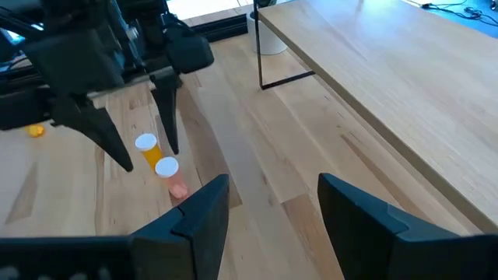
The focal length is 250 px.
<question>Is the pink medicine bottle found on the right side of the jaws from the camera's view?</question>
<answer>no</answer>
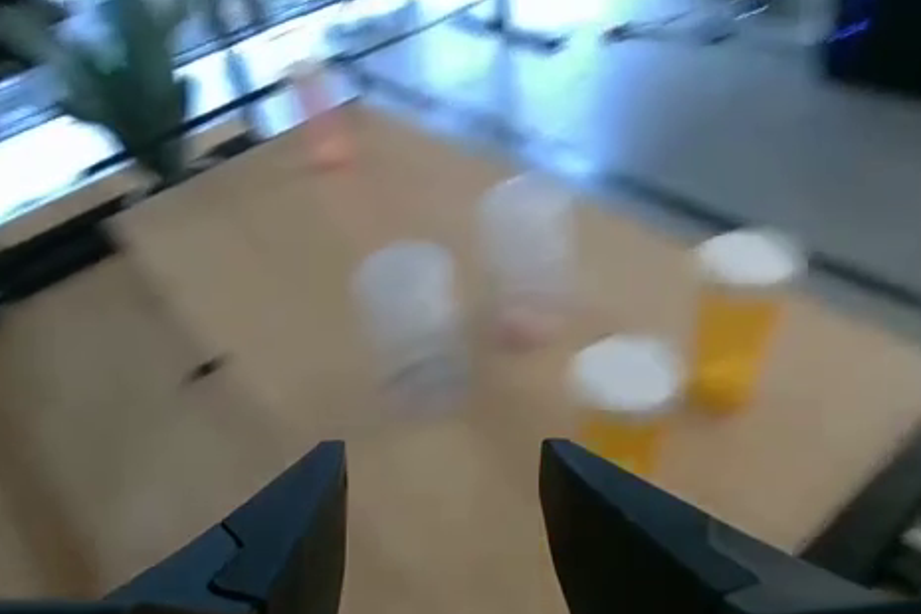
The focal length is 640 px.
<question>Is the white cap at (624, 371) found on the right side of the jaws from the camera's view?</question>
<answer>yes</answer>
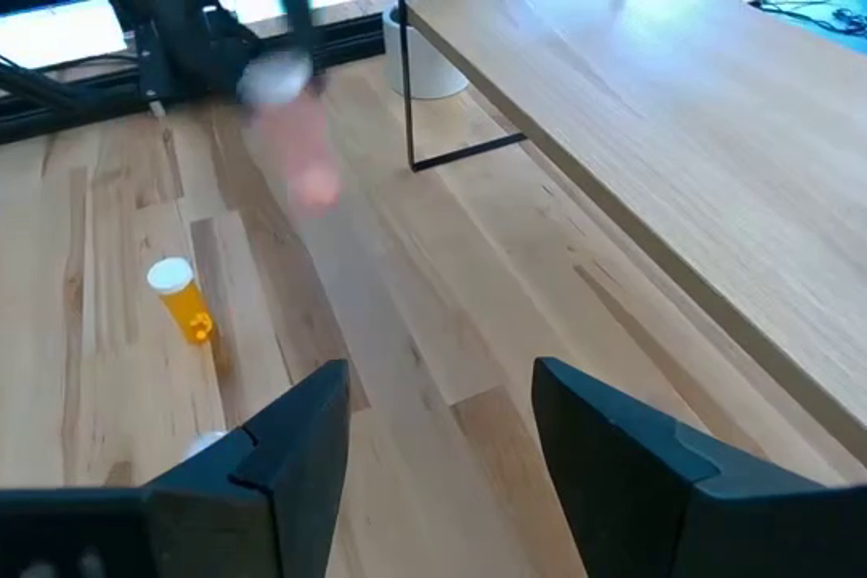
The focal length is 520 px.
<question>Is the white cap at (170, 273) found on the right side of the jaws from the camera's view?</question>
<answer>no</answer>
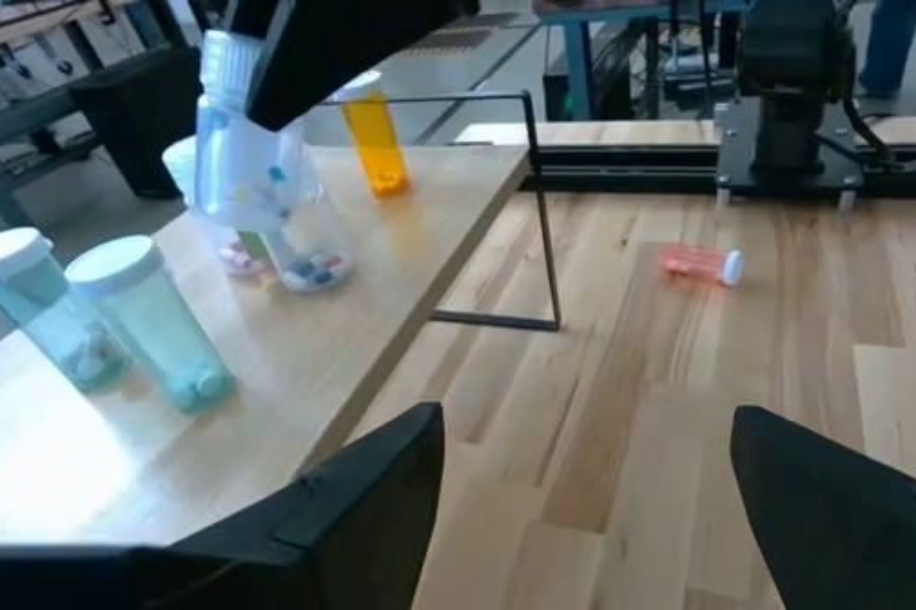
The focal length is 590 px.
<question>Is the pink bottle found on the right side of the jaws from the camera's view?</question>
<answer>yes</answer>
